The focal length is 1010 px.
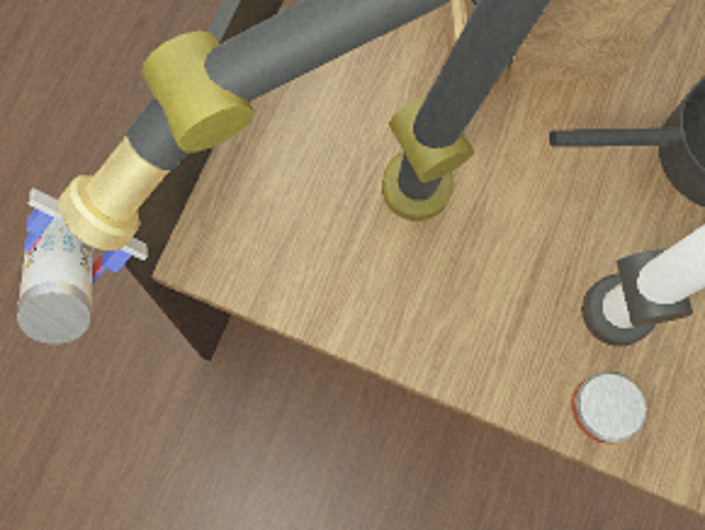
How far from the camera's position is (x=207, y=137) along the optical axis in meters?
0.850

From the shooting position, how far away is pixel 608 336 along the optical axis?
1296 millimetres

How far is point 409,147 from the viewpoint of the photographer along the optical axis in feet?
3.786

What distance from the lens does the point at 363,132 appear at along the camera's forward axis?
1.384 meters

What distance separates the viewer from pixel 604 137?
1270 millimetres
